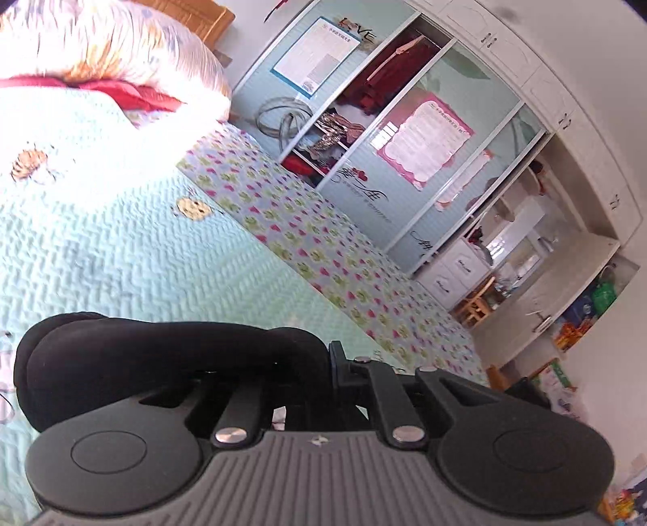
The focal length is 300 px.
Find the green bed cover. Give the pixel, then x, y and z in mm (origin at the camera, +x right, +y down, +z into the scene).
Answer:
[121, 251], at (-296, -35, 380)

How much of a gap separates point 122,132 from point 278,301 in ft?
1.90

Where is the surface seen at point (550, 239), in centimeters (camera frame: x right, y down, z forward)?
(238.7, -36.5, 242.1)

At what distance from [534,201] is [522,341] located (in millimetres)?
1246

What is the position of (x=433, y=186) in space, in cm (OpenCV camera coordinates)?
(81.0, -63.1, 196.8)

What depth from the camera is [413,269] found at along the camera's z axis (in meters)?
2.21

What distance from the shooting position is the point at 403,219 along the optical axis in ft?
6.88

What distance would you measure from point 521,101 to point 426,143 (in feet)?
2.88

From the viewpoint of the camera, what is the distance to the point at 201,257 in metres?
0.50

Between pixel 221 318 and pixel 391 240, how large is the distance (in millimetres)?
1889

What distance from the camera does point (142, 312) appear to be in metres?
0.34

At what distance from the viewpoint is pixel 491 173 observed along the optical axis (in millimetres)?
1836

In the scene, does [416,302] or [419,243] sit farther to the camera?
[419,243]

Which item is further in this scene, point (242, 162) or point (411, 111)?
point (411, 111)

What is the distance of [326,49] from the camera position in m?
1.76

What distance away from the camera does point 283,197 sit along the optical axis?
1.02m

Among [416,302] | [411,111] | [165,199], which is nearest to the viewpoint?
[165,199]

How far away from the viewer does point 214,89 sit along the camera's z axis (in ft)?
3.35
